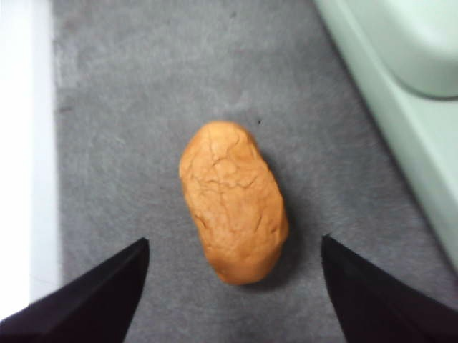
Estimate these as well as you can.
Prompt: Looking at the potato, how wide is it (centimetres)? Return JSON.
Response: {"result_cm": 4.6}

Prompt: What is the longest dimension of the potato (centimetres)? Return JSON.
Response: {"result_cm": 8.6}

